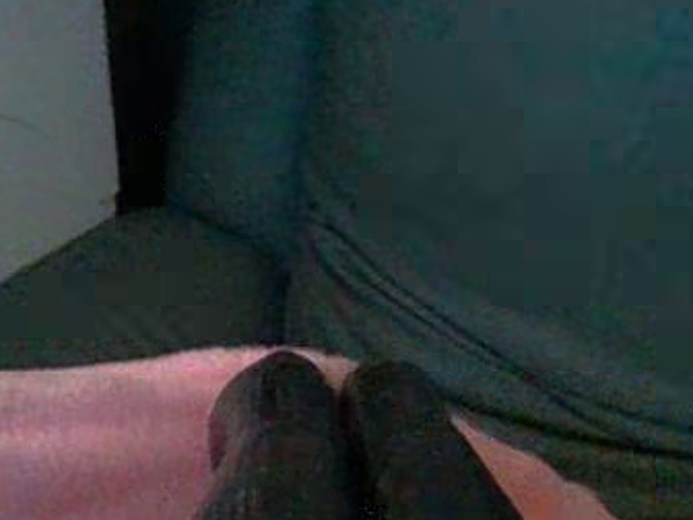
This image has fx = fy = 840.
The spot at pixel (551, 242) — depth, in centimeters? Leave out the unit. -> 53.1
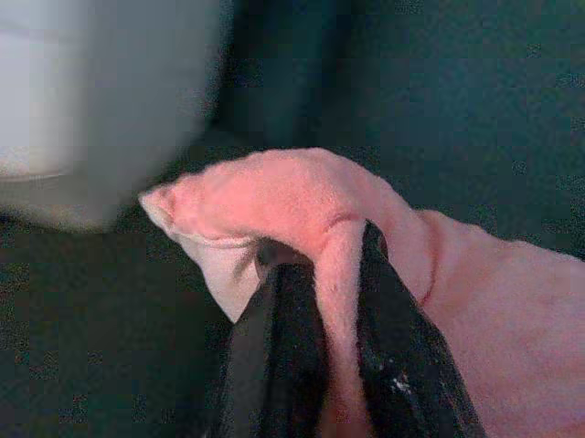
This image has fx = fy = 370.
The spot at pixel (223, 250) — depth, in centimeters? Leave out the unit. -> 11.3
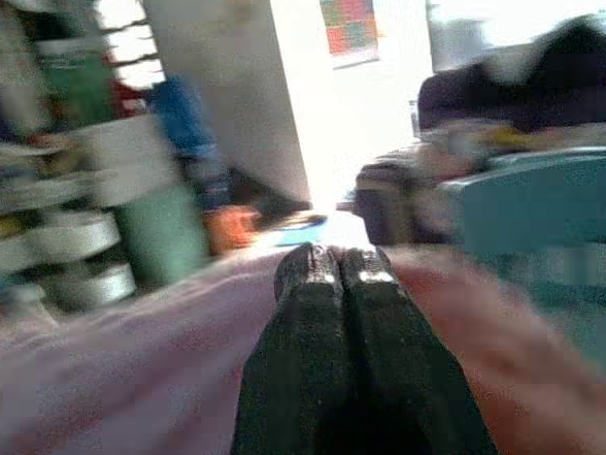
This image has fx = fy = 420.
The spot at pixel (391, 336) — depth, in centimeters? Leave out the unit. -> 6.5
